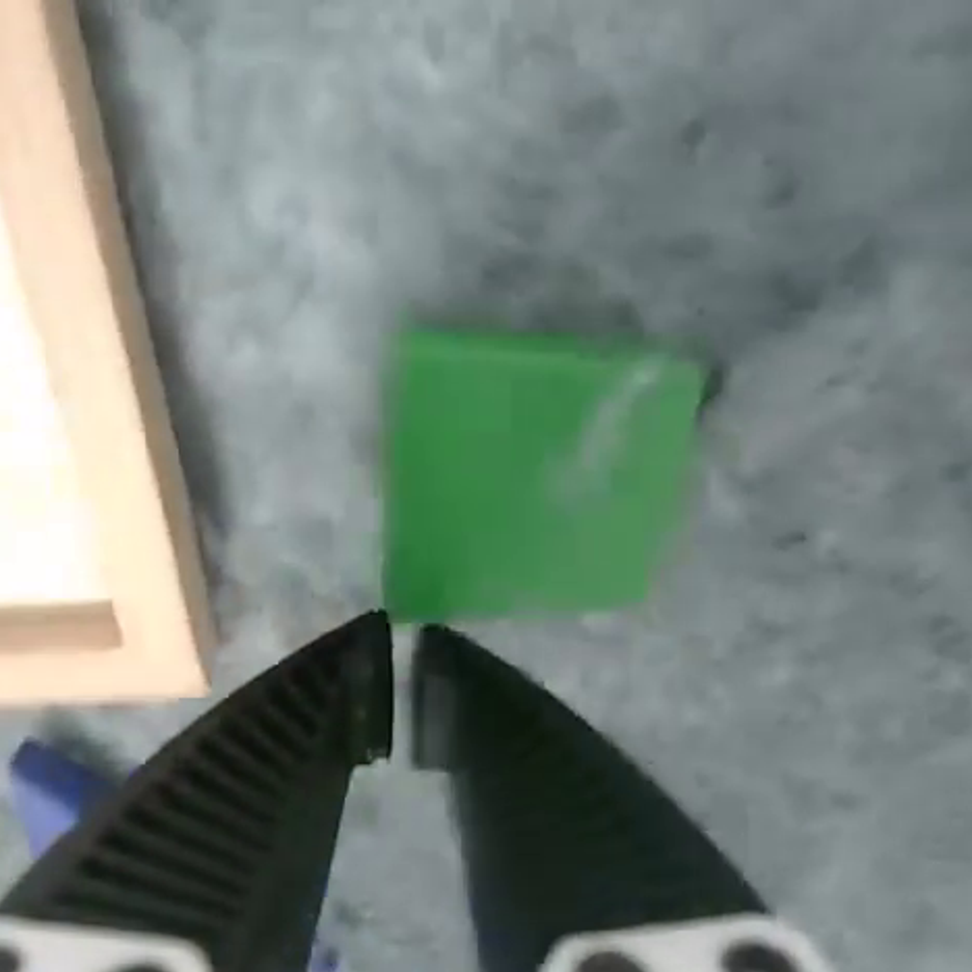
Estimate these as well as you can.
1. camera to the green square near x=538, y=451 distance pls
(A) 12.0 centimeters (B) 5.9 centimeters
A
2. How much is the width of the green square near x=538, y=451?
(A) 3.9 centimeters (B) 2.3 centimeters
A
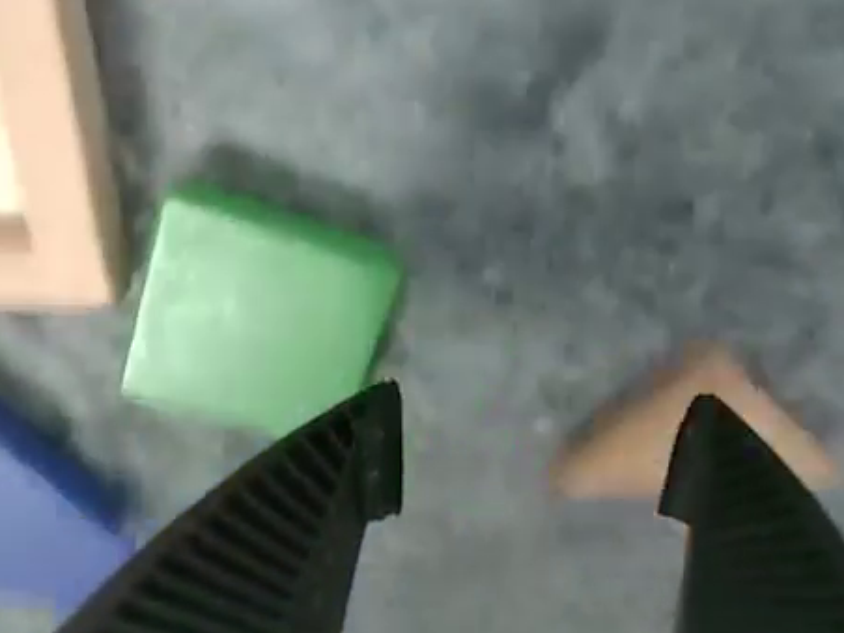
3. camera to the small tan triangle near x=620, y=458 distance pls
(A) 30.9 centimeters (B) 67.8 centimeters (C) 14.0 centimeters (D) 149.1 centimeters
C
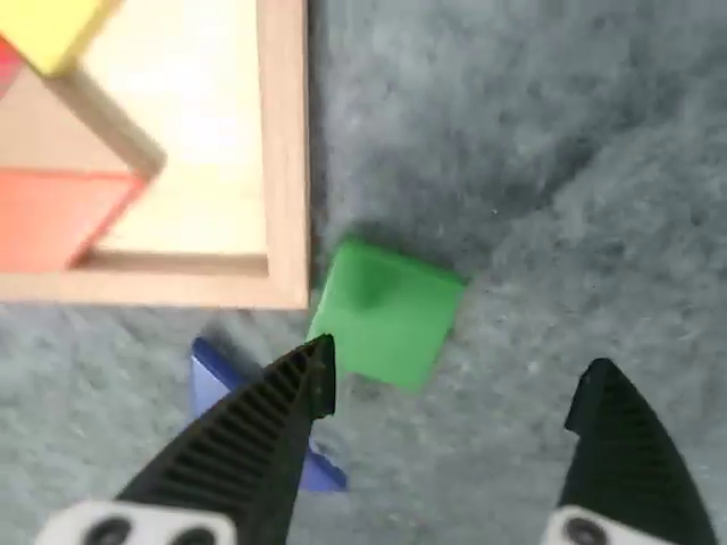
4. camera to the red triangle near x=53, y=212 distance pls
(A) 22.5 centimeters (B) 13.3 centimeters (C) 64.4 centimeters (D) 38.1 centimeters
B
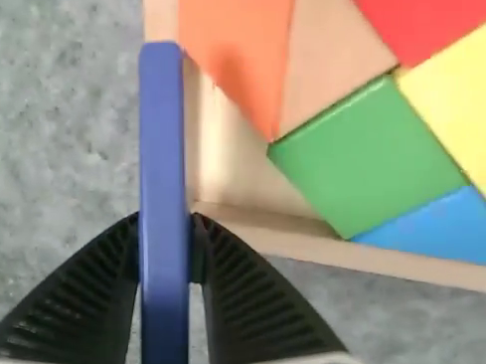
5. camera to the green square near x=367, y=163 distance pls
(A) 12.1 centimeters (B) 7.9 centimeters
A
